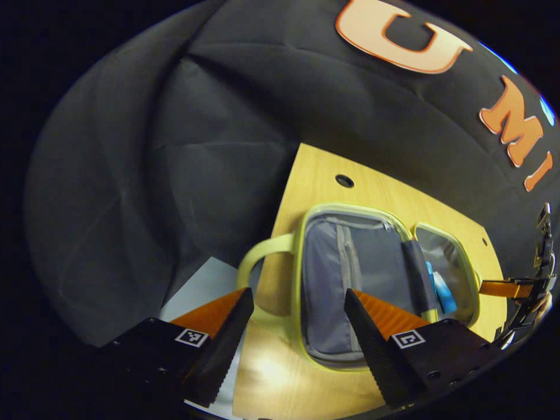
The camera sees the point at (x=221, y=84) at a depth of 365 mm.
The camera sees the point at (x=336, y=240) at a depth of 288 mm.
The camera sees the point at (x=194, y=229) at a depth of 714 mm.
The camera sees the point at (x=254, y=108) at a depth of 442 mm.
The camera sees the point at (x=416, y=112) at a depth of 320 mm.
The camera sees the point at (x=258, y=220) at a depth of 779 mm.
